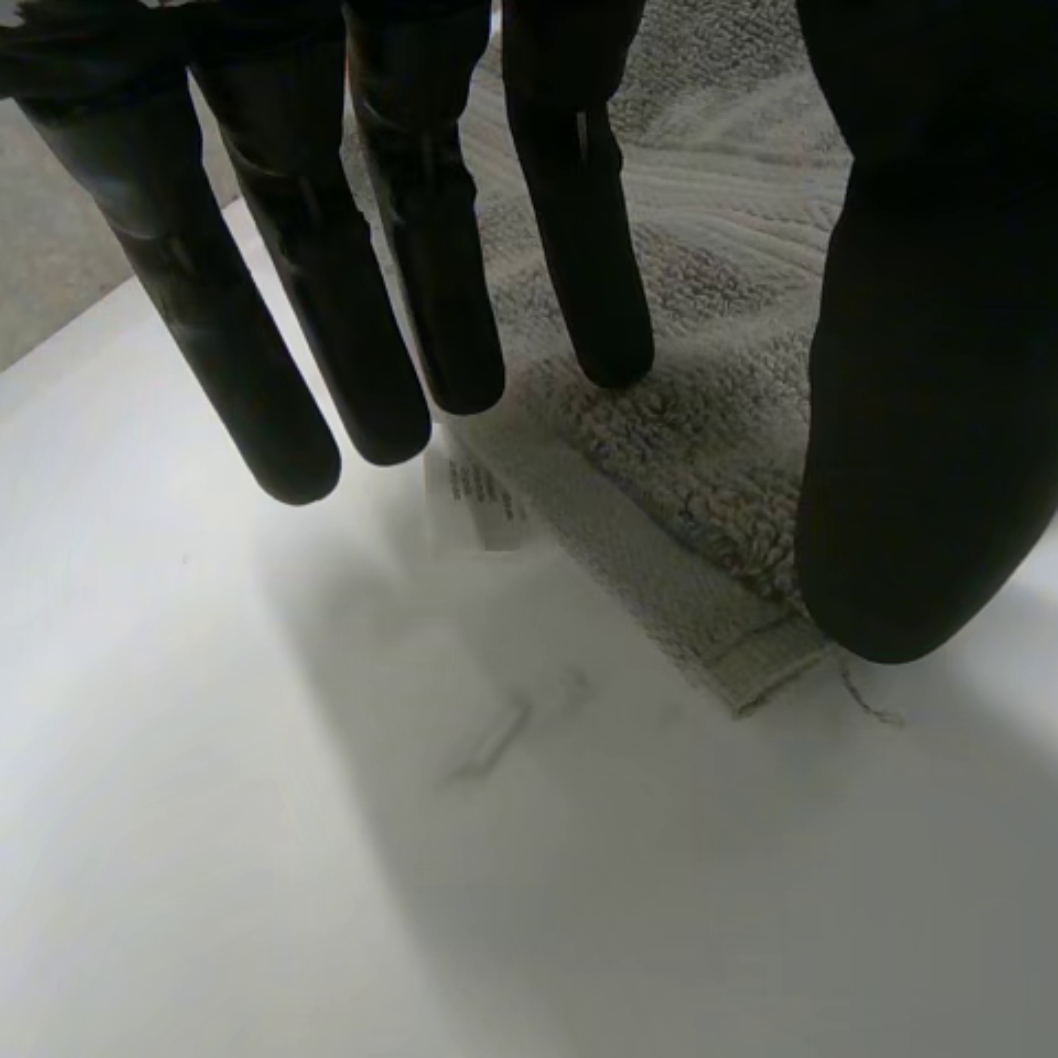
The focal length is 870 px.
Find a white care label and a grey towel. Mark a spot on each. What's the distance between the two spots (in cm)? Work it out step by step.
White care label: pixel (474, 512), depth ≈ 17.6 cm
Grey towel: pixel (666, 479), depth ≈ 15.3 cm
Difference in the image plane ≈ 3.6 cm
Depth difference = 17.6 - 15.3 = 2.3 cm
Distance = √(difference in the image plane² + depth difference²) = √(3.6² + 2.3²) = 4.3 cm
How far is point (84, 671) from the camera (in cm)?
21.1
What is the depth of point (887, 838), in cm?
9.7
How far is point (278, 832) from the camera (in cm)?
14.2
